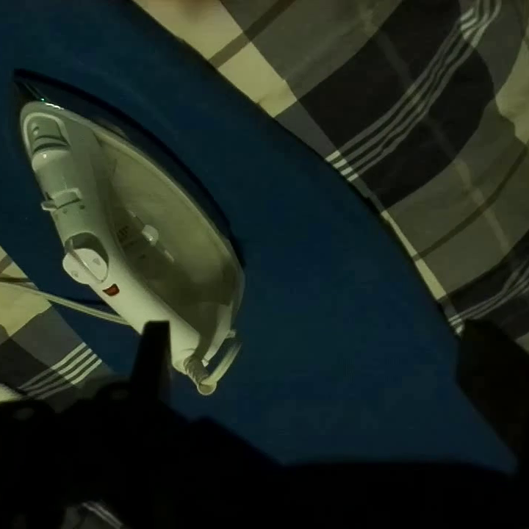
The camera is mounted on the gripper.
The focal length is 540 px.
Sliding the round white button @ (87,267) straight sideways in the image until it meets the iron, which direction would it travel: left or right? -> right
Suppose the left side of the image were blacked out. Would the round white button @ (87,267) be hidden? -> yes
For a grab at the centre of this view, which way should the robot correct to get the iron, right or left? -> left
